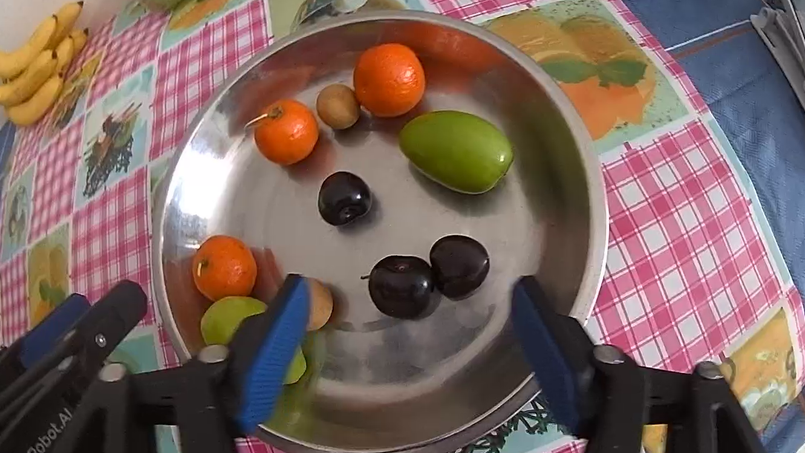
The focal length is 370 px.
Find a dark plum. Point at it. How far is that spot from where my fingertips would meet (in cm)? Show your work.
Where the fingertips would meet: at (410, 284), depth ≈ 12.9 cm
Dark plum: at (401, 283), depth ≈ 15.1 cm
Forward = object depth − fingertip depth = 15.1 − 12.9 = 2.2 cm
Right of the fingertips ≈ -0.3 cm
Down from the fingertips ≈ 0.6 cm
Total distance = √(forward² + right² + down²) = √(2.2² + (-0.3)² + 0.6²) = 2.3 cm
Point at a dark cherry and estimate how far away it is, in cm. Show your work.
Pixel: (459, 261)
Opposite edges: (455, 234), (464, 295)
Span in pixels = √((464 − 455)² + (295 − 234)²) = 62 px
True span ≈ 2.7 cm
Distance from the camera = focal length × true span / span in pixels = 370 × 2.7 / 62 = 16.1 cm
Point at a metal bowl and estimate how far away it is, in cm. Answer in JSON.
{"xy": [385, 392], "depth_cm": 15.5}
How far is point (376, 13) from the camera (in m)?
0.203
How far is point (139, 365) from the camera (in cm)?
18.0
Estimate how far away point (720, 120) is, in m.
0.172
